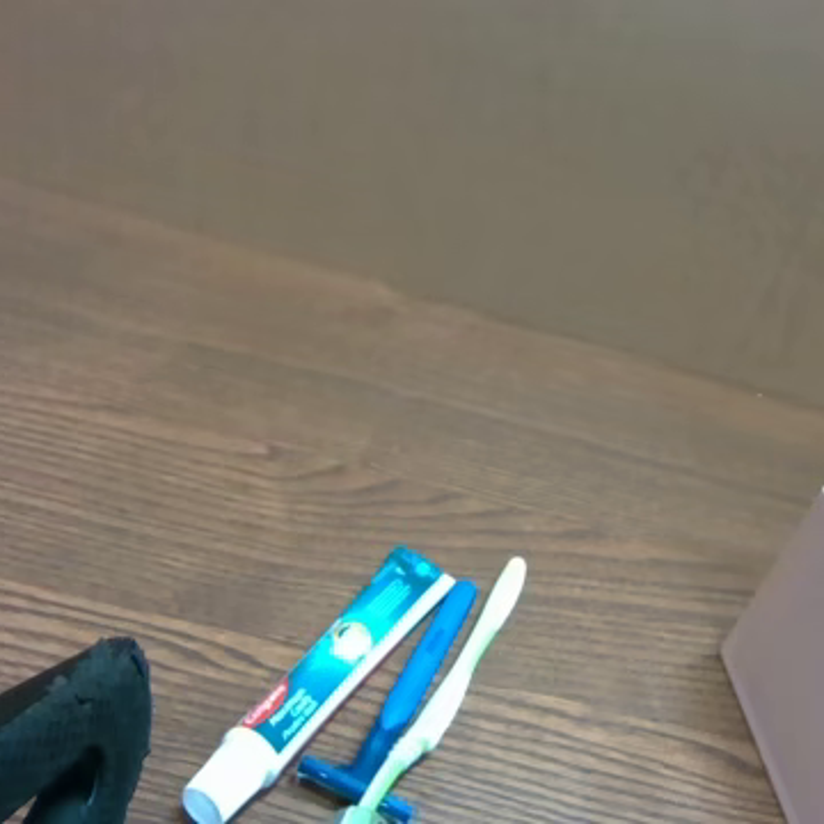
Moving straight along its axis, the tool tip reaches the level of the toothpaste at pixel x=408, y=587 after 181 millimetres.
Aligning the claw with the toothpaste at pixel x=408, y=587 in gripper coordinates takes 47 millimetres to the left and 133 millimetres down.
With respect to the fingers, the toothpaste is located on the left.
